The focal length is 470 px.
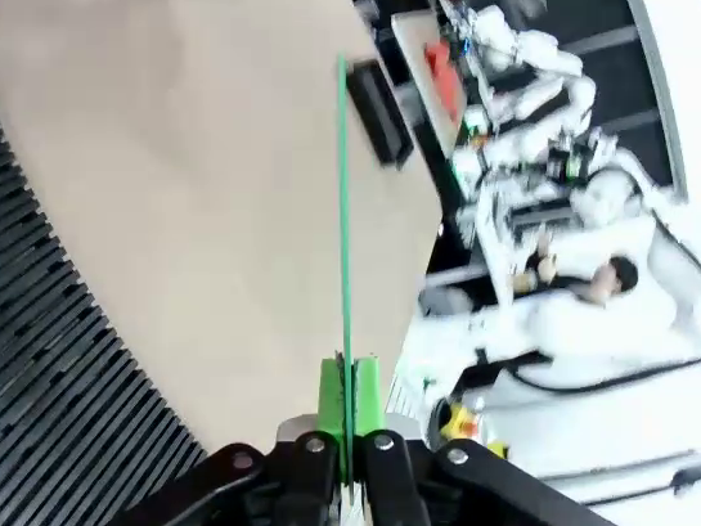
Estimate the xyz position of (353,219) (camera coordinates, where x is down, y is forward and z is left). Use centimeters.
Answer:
(-5.7, 61.1, -0.3)

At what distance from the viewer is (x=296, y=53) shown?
0.586 m

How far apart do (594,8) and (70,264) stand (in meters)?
4.636

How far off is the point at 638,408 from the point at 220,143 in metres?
3.267

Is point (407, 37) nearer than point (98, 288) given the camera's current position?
No

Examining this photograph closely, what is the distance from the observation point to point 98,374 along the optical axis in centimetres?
22.9

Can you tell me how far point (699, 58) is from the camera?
3.059 meters

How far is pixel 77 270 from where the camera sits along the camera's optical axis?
252 mm

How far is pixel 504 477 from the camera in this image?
0.322 feet

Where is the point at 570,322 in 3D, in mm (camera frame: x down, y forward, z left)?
(119, 856, -439)

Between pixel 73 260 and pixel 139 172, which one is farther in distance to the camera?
pixel 139 172

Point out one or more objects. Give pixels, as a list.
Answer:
- PCB (342,202)

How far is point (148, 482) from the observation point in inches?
9.23

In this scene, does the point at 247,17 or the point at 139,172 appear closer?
the point at 139,172

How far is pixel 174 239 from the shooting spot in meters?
0.333

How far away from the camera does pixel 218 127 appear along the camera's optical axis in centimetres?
40.7

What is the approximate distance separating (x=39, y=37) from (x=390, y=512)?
0.344 metres

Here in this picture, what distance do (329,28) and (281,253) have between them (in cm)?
46.5
